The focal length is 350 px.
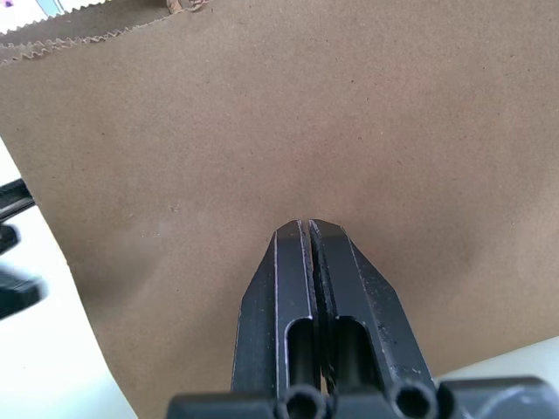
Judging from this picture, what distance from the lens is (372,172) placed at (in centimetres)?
9.9

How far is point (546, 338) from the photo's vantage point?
0.398ft

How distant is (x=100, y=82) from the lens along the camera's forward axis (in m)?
0.086

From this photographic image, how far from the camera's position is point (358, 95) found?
95 millimetres

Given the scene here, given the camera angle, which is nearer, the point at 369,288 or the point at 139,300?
the point at 369,288

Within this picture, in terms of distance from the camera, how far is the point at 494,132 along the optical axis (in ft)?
0.324

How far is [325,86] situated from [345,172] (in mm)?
24

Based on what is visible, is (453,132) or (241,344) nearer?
(241,344)

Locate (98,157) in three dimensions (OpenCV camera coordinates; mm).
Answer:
(-48, -14, 91)

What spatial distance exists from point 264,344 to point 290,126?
0.194ft

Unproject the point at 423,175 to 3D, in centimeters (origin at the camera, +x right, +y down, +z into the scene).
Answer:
(4.2, -1.0, 10.0)

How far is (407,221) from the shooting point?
103mm

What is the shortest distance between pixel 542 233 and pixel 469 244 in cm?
2.4

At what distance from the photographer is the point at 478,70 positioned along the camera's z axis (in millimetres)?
95

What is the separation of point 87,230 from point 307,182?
63mm

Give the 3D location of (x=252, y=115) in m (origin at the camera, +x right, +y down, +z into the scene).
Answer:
(-0.007, -0.026, 0.095)

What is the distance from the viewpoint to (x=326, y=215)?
4.00 inches

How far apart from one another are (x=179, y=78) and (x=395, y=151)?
0.062m

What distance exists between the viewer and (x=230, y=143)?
96mm
